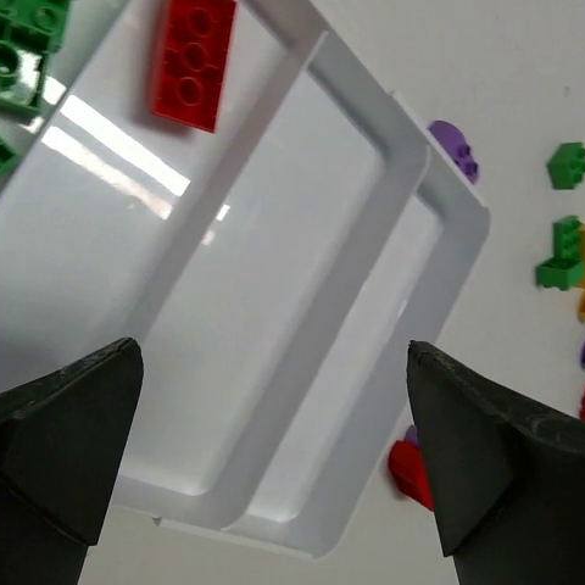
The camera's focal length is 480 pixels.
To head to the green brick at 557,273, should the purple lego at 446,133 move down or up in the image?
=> down
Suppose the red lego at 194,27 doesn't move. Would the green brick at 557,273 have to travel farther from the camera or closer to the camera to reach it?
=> closer
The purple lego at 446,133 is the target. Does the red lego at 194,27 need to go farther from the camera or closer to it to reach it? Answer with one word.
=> farther
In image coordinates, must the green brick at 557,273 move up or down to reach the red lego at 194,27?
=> up
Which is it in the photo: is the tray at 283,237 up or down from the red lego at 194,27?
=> down
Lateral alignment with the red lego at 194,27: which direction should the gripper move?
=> left
